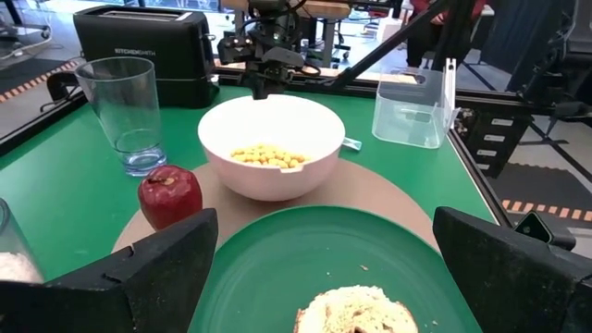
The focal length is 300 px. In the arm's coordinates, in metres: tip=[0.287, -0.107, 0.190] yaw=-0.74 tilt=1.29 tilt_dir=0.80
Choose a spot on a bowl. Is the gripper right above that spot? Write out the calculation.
Bowl: at (287, 121)
Going straight down, the gripper lands: below the image
Gap right in the image: about -0.017 m
Gap up in the image: about 0.336 m
Image right, in the arm's axes = (cos(yaw), sin(yaw)) = (cos(-0.74), sin(-0.74)) = (0.738, -0.674)
Image up, in the arm's axes = (-sin(yaw), cos(yaw)) = (0.674, 0.738)
Move = gap right * image right + gap up * image up = -0.017 * (0.738, -0.674) + 0.336 * (0.674, 0.738) = (0.214, 0.259) m
Goal = tip + move = (0.287, -0.107) + (0.214, 0.259) = (0.501, 0.152) m
Length of the move = sqrt(0.214^2 + 0.259^2) = 0.336 m
Lined up (within 0.02 m)? 0.336 >= 0.02, so no
